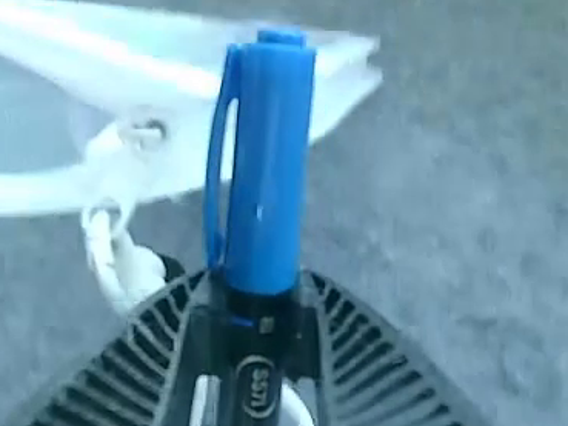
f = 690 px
Input: Compare the surface at (336, 349) with the surface at (373, 102): which one is closer to the camera?
Output: The surface at (336, 349)
Input: what is distance of the surface at (402, 96) to the camera
Report lengths in cm.
Output: 30.7 cm
Input: distance from camera to the surface at (530, 320) (cm)?
Output: 25.1 cm
Input: Along the viewing direction, how far away is the surface at (307, 69) (cm)?
Output: 10.8 cm
Input: Find out if the surface at (393, 36) is farther than 40 cm from the camera
Yes or no?
Output: No
Input: the depth at the surface at (202, 346) (cm)?
Output: 11.5 cm
